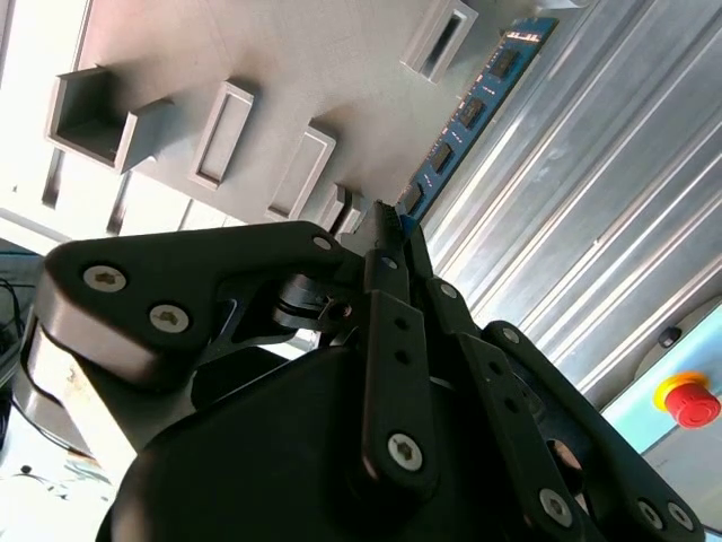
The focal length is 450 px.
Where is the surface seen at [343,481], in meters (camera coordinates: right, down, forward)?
(-0.002, 0.031, 0.065)

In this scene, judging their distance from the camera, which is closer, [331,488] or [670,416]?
[331,488]

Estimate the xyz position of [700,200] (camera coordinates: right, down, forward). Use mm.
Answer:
(213, -42, 277)

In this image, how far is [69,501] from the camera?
1.589 metres

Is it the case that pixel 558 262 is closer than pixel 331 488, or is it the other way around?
pixel 331 488

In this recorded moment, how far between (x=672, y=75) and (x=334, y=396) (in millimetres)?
271

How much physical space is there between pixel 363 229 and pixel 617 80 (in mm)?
185

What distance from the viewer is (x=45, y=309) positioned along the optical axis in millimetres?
72

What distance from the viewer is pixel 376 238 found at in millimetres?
141

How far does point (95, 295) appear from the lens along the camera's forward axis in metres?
0.072

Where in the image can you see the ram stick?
(474, 107)

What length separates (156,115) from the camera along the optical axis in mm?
229

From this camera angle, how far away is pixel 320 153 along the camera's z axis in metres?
0.243

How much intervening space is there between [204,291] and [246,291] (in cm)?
1.5

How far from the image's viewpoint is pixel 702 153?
0.861 feet

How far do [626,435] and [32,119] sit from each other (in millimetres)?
440

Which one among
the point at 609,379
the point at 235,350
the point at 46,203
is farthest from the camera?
the point at 609,379

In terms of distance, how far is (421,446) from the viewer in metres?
0.068
